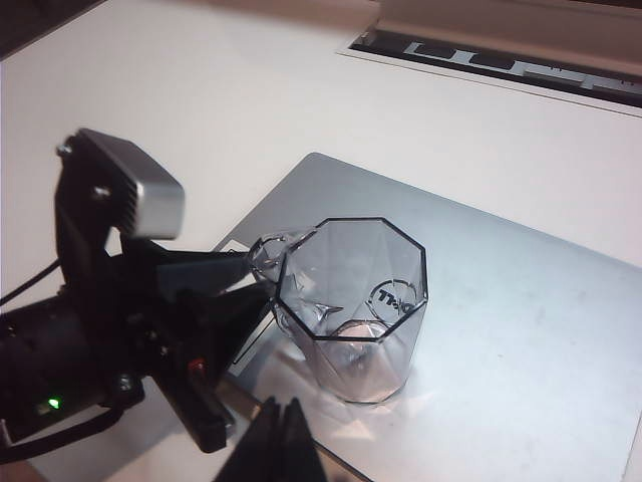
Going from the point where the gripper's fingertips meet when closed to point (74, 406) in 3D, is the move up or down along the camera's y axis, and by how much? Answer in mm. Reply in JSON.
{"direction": "down", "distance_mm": 39}

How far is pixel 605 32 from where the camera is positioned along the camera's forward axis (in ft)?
1.725

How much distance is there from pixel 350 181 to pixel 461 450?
9.68 inches

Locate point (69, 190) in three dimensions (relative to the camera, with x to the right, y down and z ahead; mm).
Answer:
(-107, -20, 191)

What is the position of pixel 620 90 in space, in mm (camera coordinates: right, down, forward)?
(320, -162, 498)

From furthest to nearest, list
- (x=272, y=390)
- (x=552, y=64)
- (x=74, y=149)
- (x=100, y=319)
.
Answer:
(x=552, y=64) → (x=272, y=390) → (x=100, y=319) → (x=74, y=149)

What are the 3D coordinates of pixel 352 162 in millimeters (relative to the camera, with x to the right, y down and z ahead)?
(27, -81, 476)

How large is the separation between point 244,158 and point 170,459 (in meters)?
0.307

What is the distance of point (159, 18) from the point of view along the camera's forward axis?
2.495 ft

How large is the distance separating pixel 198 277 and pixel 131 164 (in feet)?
0.348

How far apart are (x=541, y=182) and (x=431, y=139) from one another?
11.8 cm

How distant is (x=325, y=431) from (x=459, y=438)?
0.268ft

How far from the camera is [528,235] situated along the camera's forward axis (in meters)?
0.364

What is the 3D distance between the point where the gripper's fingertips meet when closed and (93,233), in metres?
0.125

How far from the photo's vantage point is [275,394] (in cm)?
30.8

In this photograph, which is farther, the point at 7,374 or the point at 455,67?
the point at 455,67

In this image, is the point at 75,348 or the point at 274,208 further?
the point at 274,208

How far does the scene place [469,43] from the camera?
60.1 centimetres

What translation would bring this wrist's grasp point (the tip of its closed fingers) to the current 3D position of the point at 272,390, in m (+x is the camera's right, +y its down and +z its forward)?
(-0.028, 0.065, 0.213)

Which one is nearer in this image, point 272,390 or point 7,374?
point 7,374

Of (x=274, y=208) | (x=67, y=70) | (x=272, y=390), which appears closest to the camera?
(x=272, y=390)

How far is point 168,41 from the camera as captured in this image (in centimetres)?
70.3

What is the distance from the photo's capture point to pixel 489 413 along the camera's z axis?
0.283 meters

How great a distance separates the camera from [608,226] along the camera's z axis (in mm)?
385

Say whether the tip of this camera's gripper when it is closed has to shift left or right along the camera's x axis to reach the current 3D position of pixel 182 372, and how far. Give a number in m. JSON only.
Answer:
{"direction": "left", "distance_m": 0.058}

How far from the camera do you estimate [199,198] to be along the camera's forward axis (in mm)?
469

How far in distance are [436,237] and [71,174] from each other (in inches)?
10.63
